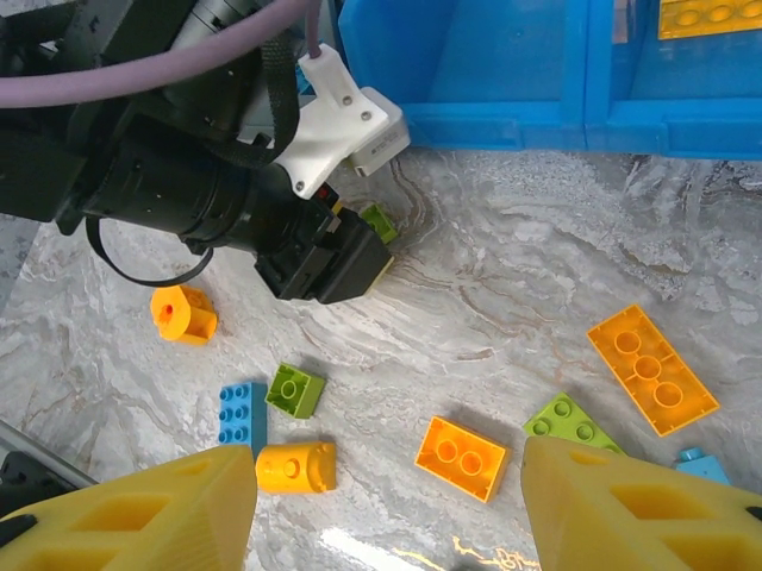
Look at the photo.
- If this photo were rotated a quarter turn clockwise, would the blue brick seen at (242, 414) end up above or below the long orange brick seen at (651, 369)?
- above
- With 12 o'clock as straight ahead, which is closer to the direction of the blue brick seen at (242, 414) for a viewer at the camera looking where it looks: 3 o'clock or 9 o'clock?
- 9 o'clock
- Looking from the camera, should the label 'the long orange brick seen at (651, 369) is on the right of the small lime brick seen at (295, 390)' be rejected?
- no
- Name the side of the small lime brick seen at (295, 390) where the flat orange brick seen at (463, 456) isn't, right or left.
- left
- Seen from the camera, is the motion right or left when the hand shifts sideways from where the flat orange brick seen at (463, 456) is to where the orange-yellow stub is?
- left
